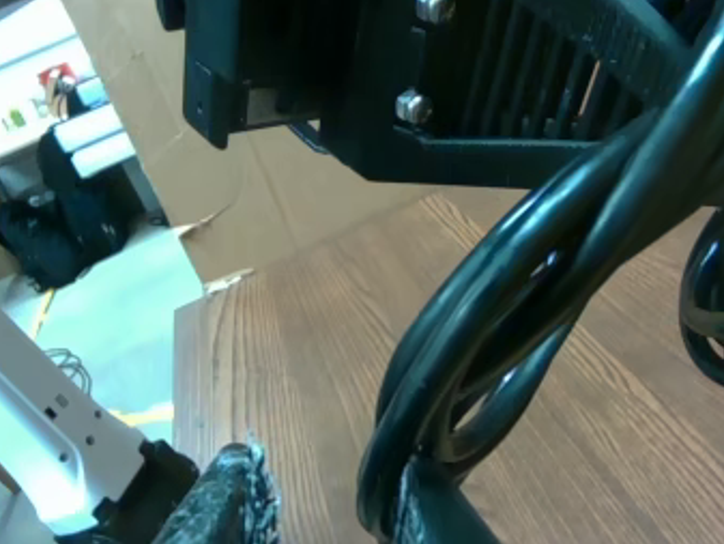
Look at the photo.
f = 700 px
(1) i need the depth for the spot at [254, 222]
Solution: About 1009 millimeters from the camera.
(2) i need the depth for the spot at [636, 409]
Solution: About 577 millimeters from the camera.
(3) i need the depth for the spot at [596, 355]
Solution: About 644 millimeters from the camera.
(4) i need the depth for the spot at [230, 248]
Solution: About 1017 millimeters from the camera.
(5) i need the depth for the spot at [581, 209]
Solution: About 83 millimeters from the camera.
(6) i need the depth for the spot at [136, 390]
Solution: About 2561 millimeters from the camera.
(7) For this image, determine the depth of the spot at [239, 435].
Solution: About 724 millimeters.
